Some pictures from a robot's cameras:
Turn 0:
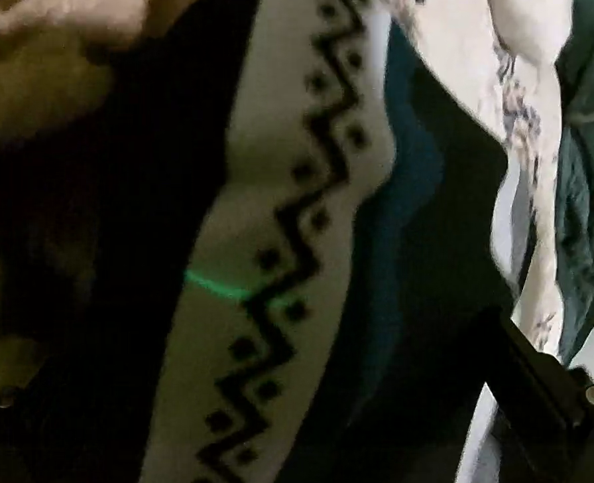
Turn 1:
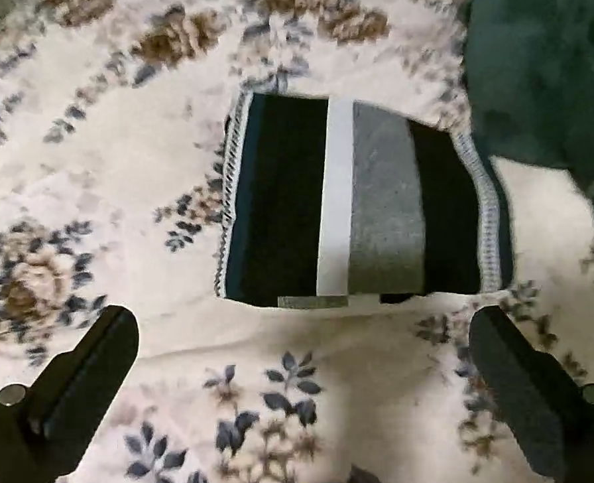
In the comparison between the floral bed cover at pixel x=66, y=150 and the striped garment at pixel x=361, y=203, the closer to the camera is the striped garment.
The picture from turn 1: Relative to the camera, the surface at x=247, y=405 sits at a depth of 15 inches.
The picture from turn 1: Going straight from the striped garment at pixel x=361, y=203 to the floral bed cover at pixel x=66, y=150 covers 17 inches.
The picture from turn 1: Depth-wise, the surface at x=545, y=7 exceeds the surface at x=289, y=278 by 5 inches.
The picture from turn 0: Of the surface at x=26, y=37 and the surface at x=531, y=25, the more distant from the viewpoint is the surface at x=531, y=25.
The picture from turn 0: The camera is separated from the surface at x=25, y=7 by 3 inches.
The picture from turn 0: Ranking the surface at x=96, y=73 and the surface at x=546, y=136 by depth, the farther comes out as the surface at x=546, y=136.
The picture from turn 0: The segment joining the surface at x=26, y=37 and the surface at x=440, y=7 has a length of 10 inches.
